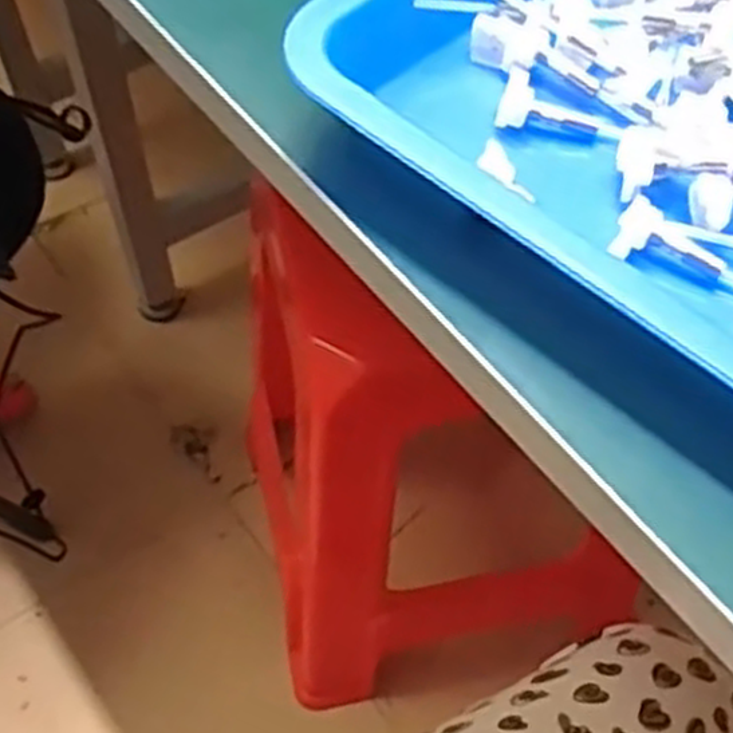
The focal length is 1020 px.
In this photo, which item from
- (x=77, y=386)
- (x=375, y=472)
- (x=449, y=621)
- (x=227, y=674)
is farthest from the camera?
(x=77, y=386)

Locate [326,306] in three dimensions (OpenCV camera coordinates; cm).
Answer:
(-2.5, -3.7, 67.0)

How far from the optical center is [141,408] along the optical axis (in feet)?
4.097

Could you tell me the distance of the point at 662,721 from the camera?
50.0 centimetres

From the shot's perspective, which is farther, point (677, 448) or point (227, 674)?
point (227, 674)

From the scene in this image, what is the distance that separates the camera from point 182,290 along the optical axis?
4.338ft

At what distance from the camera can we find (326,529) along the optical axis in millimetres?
773

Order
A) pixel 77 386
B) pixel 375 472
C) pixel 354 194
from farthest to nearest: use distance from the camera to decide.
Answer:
1. pixel 77 386
2. pixel 375 472
3. pixel 354 194

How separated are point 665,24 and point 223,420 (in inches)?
35.57

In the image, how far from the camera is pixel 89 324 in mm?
1349

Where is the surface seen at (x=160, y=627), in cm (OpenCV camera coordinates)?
(-21.8, 27.7, 106.4)

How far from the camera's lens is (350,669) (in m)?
0.933

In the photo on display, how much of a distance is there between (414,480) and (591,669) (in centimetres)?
58.5

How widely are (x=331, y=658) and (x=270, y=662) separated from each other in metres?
0.142

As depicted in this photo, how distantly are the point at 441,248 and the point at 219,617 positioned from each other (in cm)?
79.9

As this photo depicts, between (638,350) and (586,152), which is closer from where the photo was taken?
(638,350)

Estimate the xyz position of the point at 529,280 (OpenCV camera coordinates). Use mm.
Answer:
(53, -27, 334)

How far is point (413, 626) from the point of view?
0.908 metres

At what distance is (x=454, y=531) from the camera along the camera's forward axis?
3.692 feet

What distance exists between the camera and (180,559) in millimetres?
1102

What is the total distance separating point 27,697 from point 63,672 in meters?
0.043

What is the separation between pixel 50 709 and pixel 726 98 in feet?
3.006

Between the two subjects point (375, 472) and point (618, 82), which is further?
point (375, 472)
